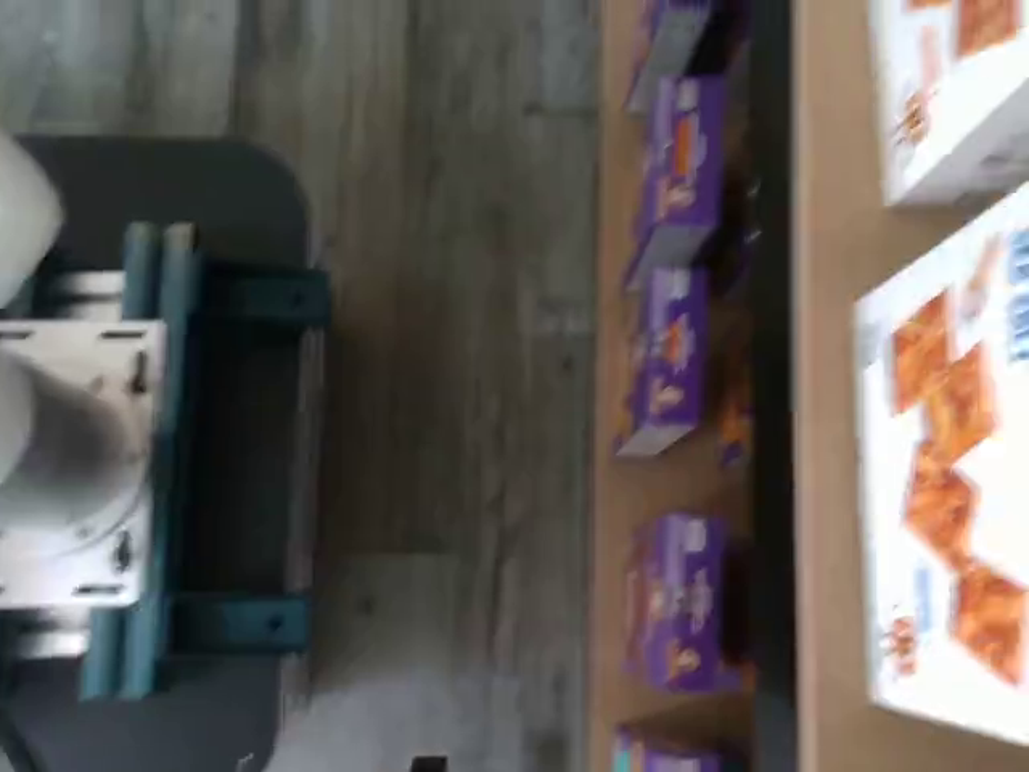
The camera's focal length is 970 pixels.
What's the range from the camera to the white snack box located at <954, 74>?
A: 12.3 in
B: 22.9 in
A
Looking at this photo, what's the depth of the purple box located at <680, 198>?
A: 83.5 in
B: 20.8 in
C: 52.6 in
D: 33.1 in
D
